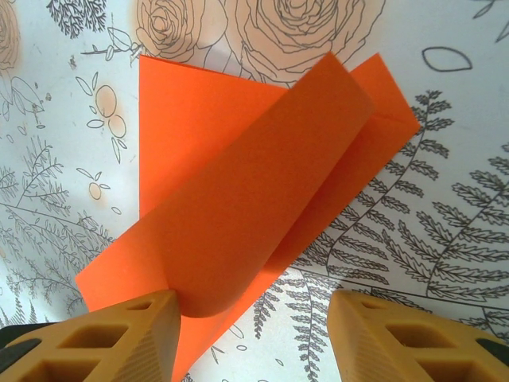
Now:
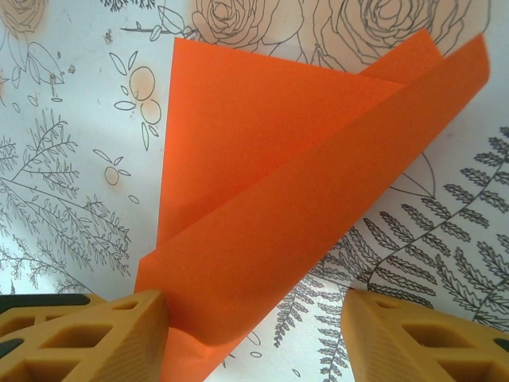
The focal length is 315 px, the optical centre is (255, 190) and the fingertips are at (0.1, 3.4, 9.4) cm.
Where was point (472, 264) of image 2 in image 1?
[415, 235]
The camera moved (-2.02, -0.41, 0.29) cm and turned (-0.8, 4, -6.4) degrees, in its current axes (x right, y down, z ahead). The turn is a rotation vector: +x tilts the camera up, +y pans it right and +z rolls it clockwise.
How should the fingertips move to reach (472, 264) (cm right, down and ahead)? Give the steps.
Match in image 1: (415, 235)
Lens distortion: small
Without the rotation = (415, 235) rotated by (0.8, -4, 6.4) degrees = (382, 245)
Disparity in x = 382 - 472 = -90 px
Pixels from centre = 382 - 255 = 127 px
Depth = (focal length × move right - pixels from centre × move ahead) / disparity = (315 × (-2.02) - 127 × 0.29) / (-90) = (-636.3 - 36.83) / (-90) = -673.13 / (-90) = 7.5 cm
Right of the camera = (x - centre x) × depth / focal length = (472 - 255) × 7.5 / 315 = 5.2 cm
Down from the camera = (y - centre y) × depth / focal length = (264 - 190) × 7.5 / 315 = 1.8 cm
From the fingertips = (right, down, depth) - fingertips = (5.2, 1.8, 7.5) - (0.1, 3.4, 9.4) = (5.1, -1.6, -1.9) cm
Between the fingers? no
